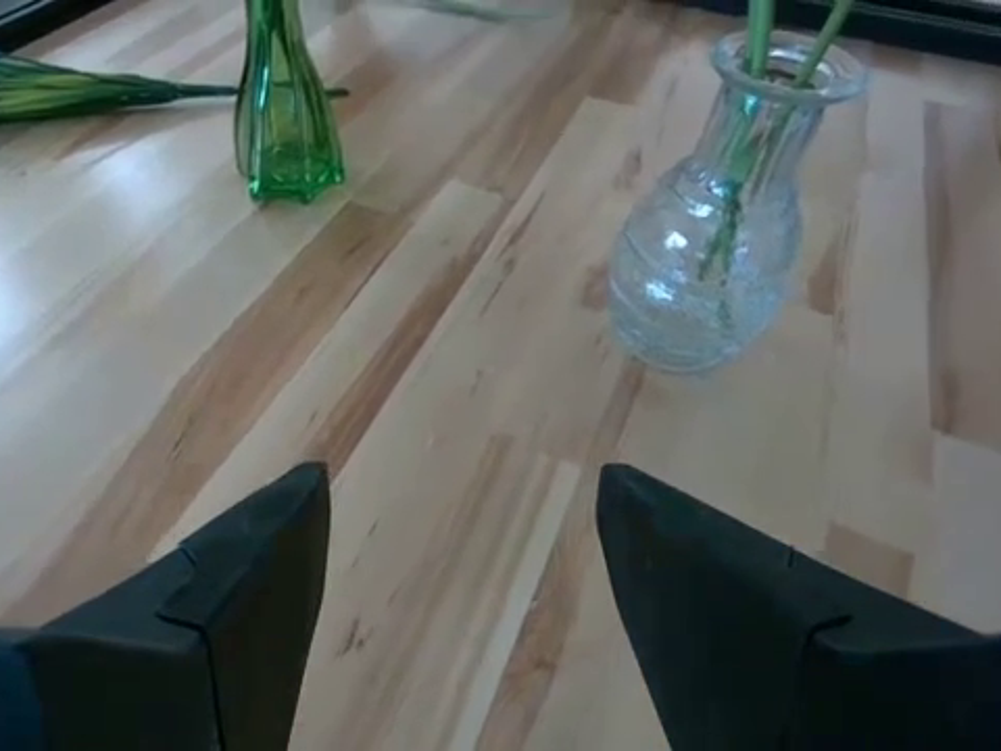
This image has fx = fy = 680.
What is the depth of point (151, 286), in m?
0.35
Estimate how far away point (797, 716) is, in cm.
6.2
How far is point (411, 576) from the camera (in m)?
0.25
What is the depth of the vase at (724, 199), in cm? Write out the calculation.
Physical span ≈ 5.6 cm
Edge pixels: (664, 177), (799, 227)
Apparent span = √((799 − 664)² + (227 − 177)²) = 144 px
Distance from the camera = focal length × physical span / apparent span = 680 × 5.6 / 144 = 26.4 cm
